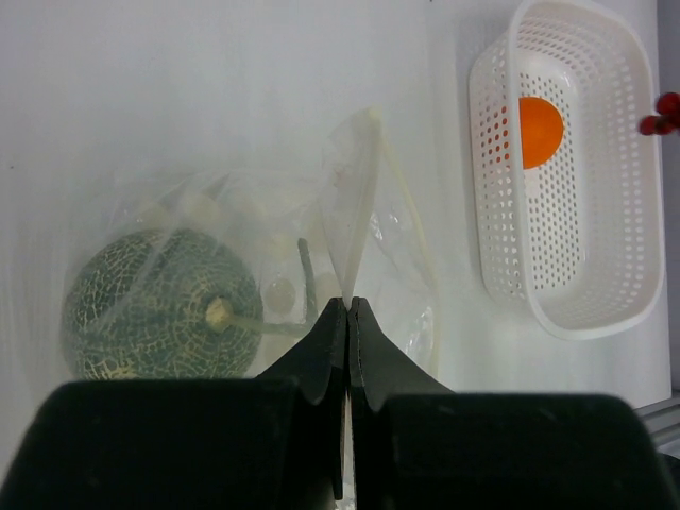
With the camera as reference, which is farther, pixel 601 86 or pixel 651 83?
pixel 601 86

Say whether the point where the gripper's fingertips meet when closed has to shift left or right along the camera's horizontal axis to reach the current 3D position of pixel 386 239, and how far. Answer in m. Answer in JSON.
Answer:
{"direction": "right", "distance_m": 0.040}

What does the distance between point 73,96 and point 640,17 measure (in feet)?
2.544

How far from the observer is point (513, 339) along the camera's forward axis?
49.6 centimetres

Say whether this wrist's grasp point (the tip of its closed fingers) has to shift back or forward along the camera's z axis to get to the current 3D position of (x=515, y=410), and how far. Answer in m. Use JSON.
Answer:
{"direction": "back", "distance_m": 0.117}

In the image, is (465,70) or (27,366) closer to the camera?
(27,366)

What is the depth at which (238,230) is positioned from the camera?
357mm

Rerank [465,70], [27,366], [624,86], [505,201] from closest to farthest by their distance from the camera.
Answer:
[27,366]
[505,201]
[465,70]
[624,86]

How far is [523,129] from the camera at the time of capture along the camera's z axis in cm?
42.1

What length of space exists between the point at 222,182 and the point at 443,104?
261mm

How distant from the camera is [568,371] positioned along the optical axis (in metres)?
0.539

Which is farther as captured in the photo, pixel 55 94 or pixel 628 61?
pixel 628 61

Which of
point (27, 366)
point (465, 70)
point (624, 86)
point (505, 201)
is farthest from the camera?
point (624, 86)

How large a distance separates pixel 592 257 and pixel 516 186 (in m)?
0.244

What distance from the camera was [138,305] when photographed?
321mm

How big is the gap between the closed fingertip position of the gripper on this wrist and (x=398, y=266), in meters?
0.285

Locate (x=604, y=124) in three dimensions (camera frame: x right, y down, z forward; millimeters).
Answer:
(335, -170, 532)

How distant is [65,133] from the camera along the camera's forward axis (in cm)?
30.2

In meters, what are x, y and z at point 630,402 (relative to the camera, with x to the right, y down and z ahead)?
(0.417, 0.214, 0.599)

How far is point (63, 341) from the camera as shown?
29.9cm

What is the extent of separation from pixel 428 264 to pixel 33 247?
0.341 metres

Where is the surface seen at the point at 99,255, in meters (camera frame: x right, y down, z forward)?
(-0.186, 0.000, 0.310)

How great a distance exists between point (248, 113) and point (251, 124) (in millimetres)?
10

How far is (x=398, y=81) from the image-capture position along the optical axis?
43.4 centimetres

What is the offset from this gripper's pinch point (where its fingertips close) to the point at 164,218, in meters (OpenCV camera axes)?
(-0.146, -0.049, 0.181)

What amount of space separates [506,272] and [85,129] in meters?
0.391

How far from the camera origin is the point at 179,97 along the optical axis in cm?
33.8
